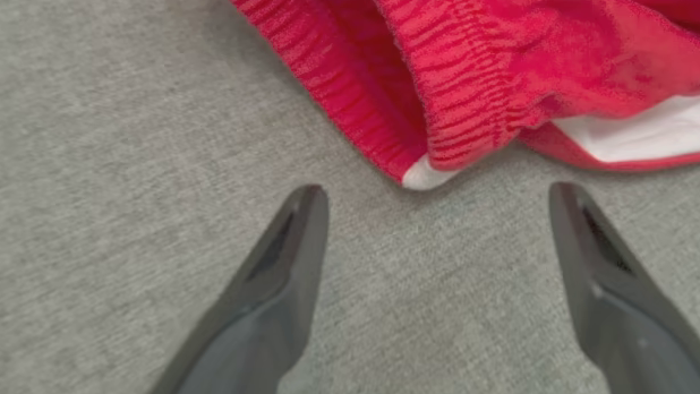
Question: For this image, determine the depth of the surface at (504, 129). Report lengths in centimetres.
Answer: approximately 11.8 cm

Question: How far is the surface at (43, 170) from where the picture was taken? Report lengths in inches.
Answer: approximately 5.4 in

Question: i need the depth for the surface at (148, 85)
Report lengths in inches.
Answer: approximately 5.9 in

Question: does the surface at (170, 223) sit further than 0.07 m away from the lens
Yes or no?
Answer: yes

